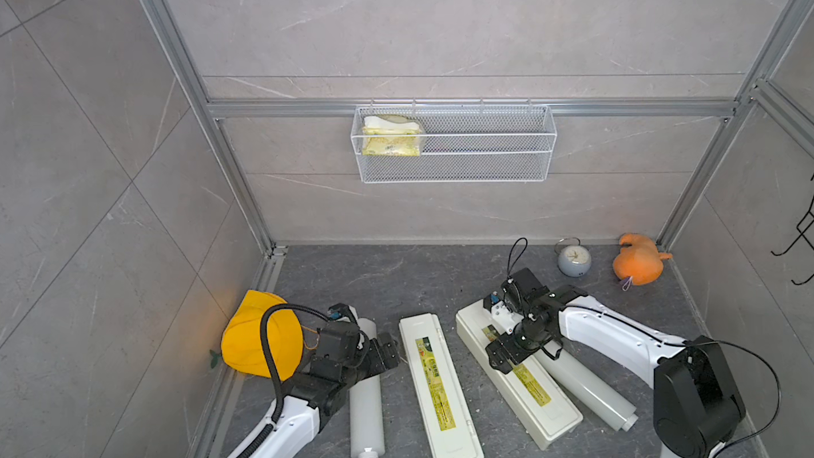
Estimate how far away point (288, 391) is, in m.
0.585
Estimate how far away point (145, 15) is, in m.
0.774
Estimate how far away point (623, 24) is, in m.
0.824
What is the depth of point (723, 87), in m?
0.922
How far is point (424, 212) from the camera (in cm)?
117.5
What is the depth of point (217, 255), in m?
1.013
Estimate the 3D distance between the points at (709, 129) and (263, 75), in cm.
102.6
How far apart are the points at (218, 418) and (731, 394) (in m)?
0.969
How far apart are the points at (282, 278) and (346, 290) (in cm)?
19.9
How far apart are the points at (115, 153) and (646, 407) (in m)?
1.130
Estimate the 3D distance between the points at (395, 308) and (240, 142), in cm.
55.4
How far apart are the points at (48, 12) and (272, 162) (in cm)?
50.4
